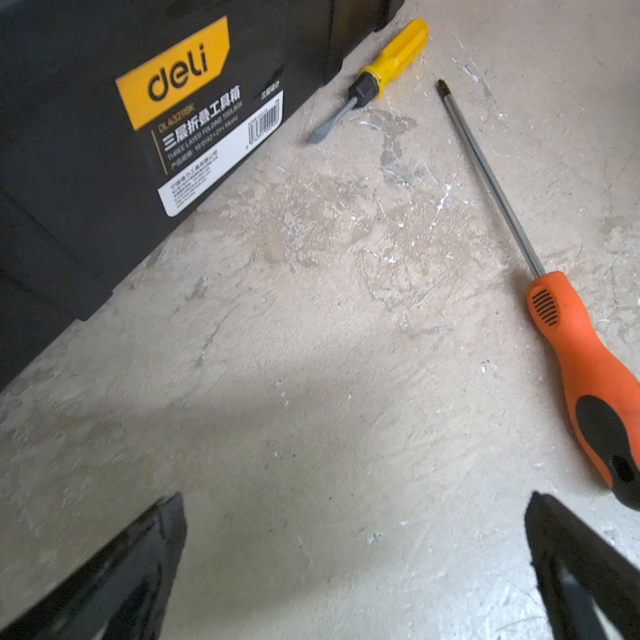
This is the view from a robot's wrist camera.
(1) If you nudge a selection box from the yellow screwdriver located at [391, 53] to the orange screwdriver located at [593, 377] on this image using arrow keys, do you press left or right?
Solution: right
(2) Suppose each object is pasted where the other one was. Is the orange screwdriver located at [593, 377] now to the left or right of the yellow screwdriver located at [391, 53]?
Solution: left
